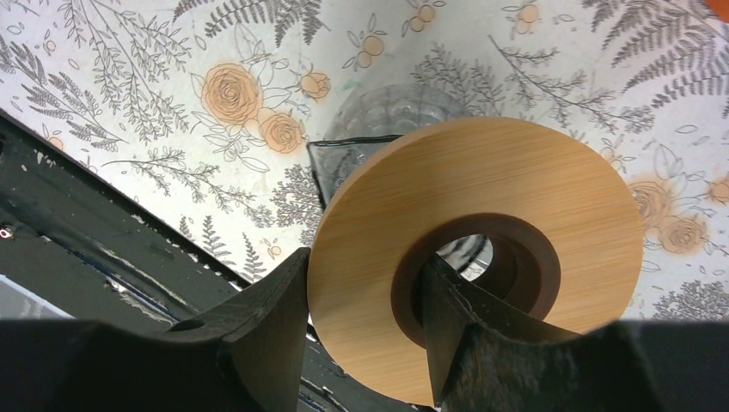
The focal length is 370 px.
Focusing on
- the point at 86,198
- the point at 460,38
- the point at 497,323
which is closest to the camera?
the point at 497,323

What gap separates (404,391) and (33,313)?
349 millimetres

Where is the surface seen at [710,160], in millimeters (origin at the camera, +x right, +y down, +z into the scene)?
(227, -33, 244)

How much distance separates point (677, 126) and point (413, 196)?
0.742 ft

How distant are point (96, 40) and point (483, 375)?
0.973 feet

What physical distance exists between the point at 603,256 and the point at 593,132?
148 mm

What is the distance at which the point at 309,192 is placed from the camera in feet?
0.877

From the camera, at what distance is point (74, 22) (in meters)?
0.235

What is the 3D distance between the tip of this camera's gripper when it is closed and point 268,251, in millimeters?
157

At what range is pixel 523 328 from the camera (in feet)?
0.231

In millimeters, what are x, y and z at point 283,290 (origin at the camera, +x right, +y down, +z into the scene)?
(-22, 21, 97)

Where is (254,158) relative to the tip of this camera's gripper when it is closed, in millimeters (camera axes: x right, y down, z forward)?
(-79, -55, 111)

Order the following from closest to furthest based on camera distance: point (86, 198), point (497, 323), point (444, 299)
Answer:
point (497, 323) < point (444, 299) < point (86, 198)

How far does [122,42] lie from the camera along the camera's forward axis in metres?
0.238

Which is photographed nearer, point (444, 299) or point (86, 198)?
point (444, 299)

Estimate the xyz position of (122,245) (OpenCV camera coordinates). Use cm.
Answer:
(-19.5, 2.8, 29.2)

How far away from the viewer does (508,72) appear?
0.760ft

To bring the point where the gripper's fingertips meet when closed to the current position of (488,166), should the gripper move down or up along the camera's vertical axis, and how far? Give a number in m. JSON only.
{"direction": "up", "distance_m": 0.032}

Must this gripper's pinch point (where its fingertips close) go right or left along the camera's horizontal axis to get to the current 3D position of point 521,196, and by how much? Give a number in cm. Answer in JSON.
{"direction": "right", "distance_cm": 4.9}

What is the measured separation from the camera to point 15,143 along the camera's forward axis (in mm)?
267

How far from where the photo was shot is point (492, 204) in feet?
0.390

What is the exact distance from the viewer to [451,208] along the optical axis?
0.120m

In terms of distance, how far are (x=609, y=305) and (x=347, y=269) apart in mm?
97

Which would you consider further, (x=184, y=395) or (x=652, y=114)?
(x=652, y=114)

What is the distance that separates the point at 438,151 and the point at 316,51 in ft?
0.513

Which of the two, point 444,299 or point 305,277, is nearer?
point 444,299

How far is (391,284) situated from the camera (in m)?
0.131
